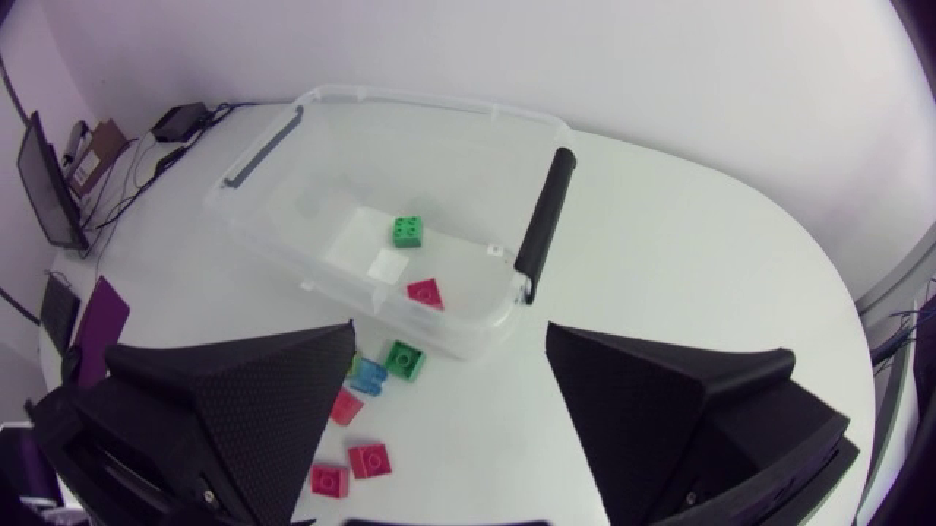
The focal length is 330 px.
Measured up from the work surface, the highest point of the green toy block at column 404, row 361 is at 24 millimeters.
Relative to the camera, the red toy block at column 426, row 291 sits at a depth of 337 millimeters.
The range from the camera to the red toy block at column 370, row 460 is 253 millimeters.
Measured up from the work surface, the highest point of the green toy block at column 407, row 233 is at 23 millimeters.
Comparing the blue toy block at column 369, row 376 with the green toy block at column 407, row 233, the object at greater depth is the green toy block.
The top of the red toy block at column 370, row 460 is 35 millimeters above the work surface.
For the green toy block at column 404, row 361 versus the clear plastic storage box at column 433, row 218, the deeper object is the clear plastic storage box.
